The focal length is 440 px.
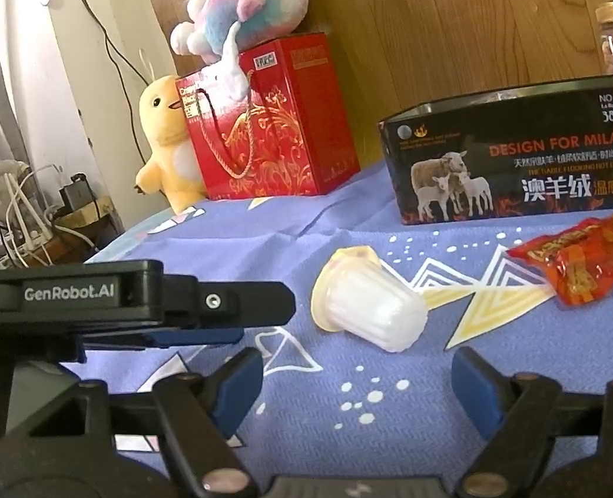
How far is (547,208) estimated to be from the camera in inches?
10.81

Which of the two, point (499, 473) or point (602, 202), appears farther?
point (602, 202)

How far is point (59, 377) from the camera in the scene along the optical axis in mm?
158

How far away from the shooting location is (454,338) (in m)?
0.194

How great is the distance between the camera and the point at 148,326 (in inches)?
5.32

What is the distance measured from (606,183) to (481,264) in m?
0.111

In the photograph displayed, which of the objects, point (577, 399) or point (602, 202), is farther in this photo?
point (602, 202)

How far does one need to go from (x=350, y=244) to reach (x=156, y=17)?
25.84 inches

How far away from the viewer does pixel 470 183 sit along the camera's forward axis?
0.981ft

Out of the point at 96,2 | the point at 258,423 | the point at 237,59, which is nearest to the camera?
the point at 258,423

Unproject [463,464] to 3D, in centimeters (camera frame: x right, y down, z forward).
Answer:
(5.2, 7.5, 13.1)

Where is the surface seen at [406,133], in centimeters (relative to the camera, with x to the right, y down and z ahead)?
(7.3, -8.6, 31.1)

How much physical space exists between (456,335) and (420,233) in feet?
0.395

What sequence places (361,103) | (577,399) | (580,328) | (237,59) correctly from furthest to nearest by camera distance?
1. (361,103)
2. (237,59)
3. (580,328)
4. (577,399)

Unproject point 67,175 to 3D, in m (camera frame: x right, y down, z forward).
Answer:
(-0.540, -0.162, 0.872)

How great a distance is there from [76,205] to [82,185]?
4.2 cm

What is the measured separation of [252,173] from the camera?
572 mm

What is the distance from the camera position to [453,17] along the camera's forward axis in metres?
0.450

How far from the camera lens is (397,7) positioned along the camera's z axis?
0.482 m

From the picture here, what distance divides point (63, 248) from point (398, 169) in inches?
27.70

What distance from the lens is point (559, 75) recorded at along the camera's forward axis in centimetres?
41.2

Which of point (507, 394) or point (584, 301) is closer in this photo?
point (507, 394)

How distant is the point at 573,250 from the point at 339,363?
13.5 cm
